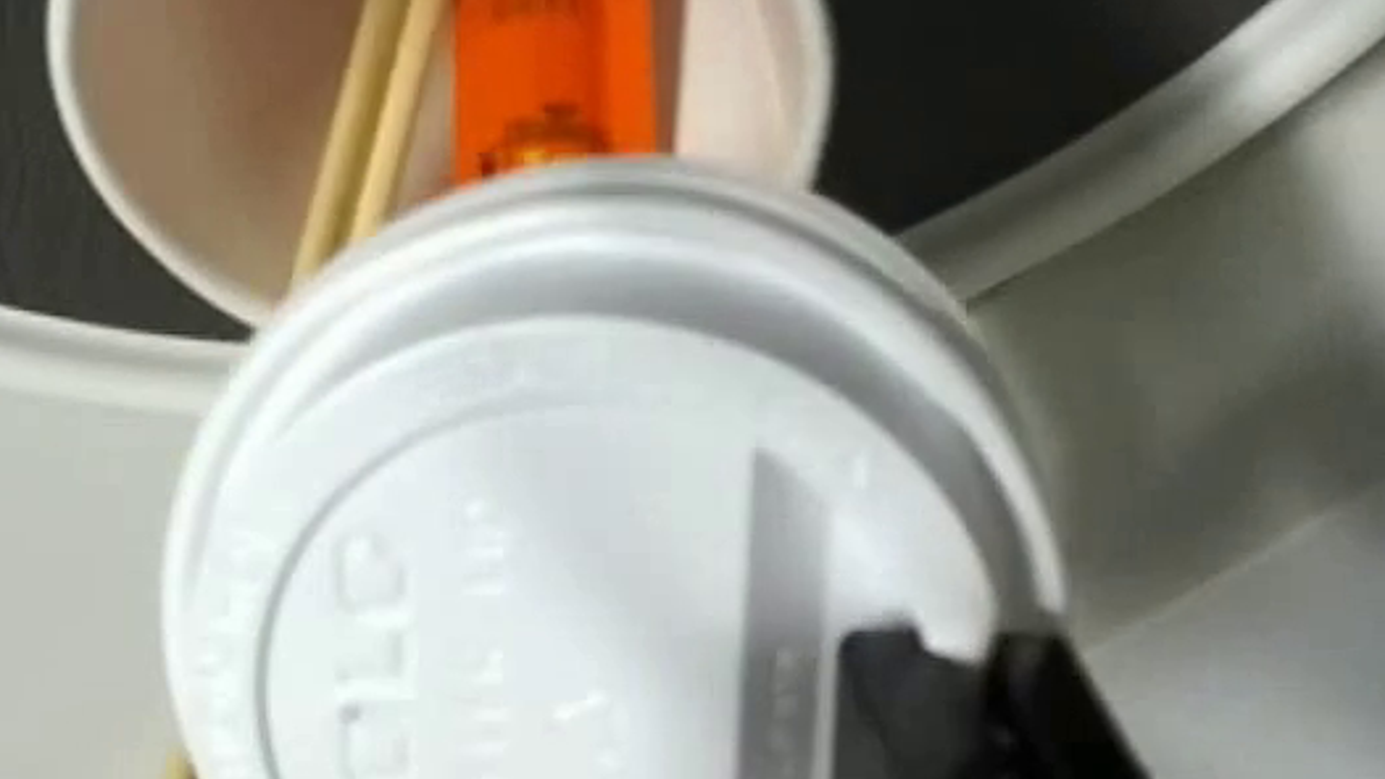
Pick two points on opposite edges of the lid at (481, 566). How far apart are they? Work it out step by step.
Actual size ≈ 7.9 cm
Edge pixels: (173, 687), (990, 368)
Size in pixels = √((990 - 173)² + (687 - 368)²) = 877 px
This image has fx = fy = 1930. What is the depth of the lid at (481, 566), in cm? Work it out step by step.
Distance from the camera = focal length · actual size / size in pixels = 1930 · 7.9 / 877 = 17.4 cm
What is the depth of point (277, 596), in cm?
17.2
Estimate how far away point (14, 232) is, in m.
0.378
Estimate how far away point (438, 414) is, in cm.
16.2
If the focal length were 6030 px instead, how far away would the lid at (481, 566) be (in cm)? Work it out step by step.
Distance from the camera = focal length · actual size / size in pixels = 6030 · 7.9 / 877 = 54.3 cm
